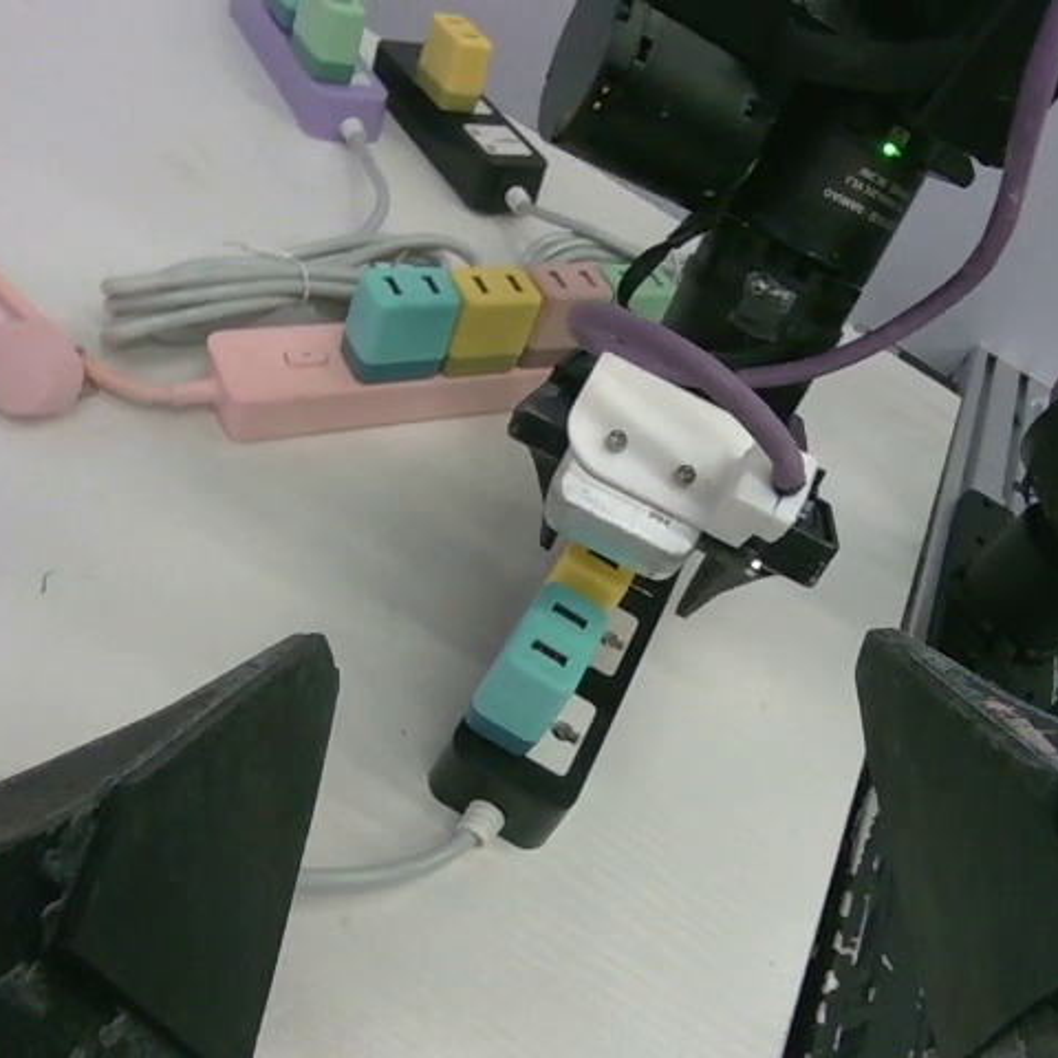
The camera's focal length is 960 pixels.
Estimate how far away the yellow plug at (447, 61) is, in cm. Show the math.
True span ≈ 4.6 cm
Edges: (419, 56), (488, 70)
Apparent span = √((488 − 419)² + (70 − 56)²) = 70 px
Depth = focal length × true span ÷ apparent span = 960 × 4.6 ÷ 70 = 63.1 cm
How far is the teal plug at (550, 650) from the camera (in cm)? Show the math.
True span ≈ 5.7 cm
Edges: (494, 741), (584, 597)
Apparent span = √((584 − 494)² + (741 − 597)²) = 170 px
Depth = focal length × true span ÷ apparent span = 960 × 5.7 ÷ 170 = 32.2 cm
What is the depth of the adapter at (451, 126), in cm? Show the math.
True span ≈ 5.3 cm
Edges: (425, 153), (481, 97)
Apparent span = √((481 − 425)² + (153 − 97)²) = 79 px
Depth = focal length × true span ÷ apparent span = 960 × 5.3 ÷ 79 = 64.4 cm
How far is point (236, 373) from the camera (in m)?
0.40
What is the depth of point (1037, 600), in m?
0.48
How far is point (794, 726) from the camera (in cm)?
42.7
